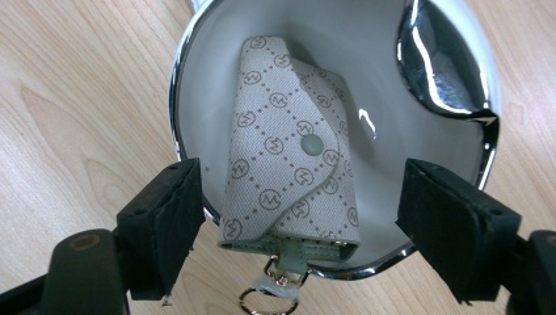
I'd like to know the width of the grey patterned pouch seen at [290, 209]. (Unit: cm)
I'd say 5.7 centimetres.
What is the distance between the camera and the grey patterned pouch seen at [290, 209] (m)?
The grey patterned pouch seen at [290, 209] sits about 0.117 metres away.
